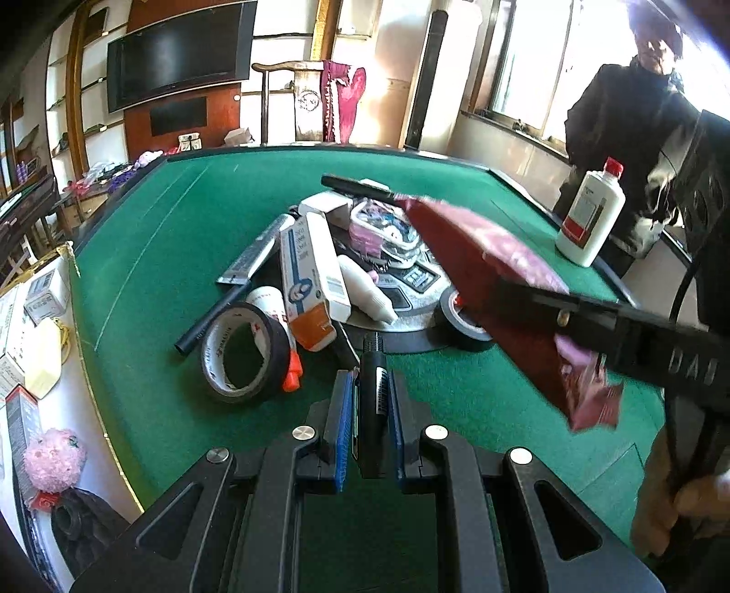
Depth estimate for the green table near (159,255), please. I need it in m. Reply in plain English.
It's roughly 0.232 m from the lens.

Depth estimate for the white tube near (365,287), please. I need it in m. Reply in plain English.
It's roughly 0.201 m from the lens.

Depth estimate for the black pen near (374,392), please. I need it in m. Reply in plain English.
It's roughly 0.112 m from the lens.

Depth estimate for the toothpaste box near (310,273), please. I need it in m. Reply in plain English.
It's roughly 0.183 m from the lens.

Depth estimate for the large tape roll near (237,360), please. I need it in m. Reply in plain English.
It's roughly 0.171 m from the lens.

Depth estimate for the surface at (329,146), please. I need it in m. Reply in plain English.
It's roughly 0.532 m from the lens.

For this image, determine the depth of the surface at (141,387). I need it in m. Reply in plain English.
About 0.139 m.

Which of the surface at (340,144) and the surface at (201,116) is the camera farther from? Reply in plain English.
Probably the surface at (201,116).

